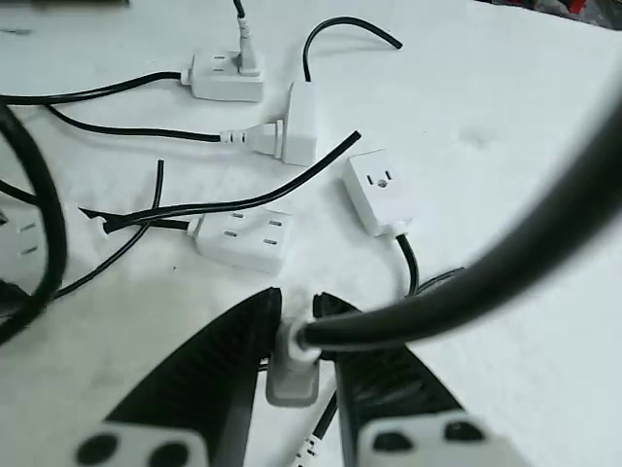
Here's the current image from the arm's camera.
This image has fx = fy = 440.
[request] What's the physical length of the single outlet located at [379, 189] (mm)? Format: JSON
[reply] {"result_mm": 55}
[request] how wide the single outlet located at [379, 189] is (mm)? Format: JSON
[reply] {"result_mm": 33}
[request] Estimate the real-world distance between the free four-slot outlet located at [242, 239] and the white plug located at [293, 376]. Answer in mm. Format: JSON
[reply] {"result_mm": 121}
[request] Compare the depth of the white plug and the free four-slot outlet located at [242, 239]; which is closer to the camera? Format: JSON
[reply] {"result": "white plug"}
